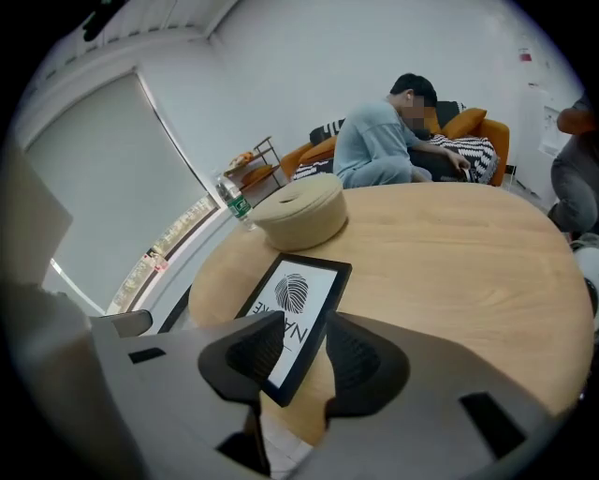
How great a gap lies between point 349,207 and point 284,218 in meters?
0.192

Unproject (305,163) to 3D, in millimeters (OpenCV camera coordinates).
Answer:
(38, -735, 1270)

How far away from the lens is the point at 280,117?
5.086ft

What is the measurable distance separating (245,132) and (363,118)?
1748 millimetres

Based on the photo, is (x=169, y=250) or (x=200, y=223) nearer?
(x=169, y=250)

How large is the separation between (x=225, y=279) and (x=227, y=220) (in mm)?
1431

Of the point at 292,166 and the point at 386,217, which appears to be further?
the point at 292,166

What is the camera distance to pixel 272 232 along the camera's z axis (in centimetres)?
29.2

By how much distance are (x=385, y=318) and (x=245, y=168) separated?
2.012 metres

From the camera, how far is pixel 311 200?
9.45 inches

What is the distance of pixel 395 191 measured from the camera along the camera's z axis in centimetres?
32.2

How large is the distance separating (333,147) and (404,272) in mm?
1212

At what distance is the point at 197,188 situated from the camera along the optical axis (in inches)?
57.28

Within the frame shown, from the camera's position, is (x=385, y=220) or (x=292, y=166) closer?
(x=385, y=220)

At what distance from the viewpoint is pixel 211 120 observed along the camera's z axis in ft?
4.002

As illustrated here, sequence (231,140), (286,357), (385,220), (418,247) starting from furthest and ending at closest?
(231,140), (385,220), (418,247), (286,357)

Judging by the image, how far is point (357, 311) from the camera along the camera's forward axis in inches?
6.82

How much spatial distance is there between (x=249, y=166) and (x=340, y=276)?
1.957 metres

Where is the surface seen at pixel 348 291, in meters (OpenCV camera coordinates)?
(0.071, 0.077, 0.200)

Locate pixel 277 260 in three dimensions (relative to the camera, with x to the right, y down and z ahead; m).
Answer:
(-0.054, 0.046, 0.315)

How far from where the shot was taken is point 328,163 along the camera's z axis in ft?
3.705

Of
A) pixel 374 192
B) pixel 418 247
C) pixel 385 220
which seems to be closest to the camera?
pixel 418 247

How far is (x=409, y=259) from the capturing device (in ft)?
0.619
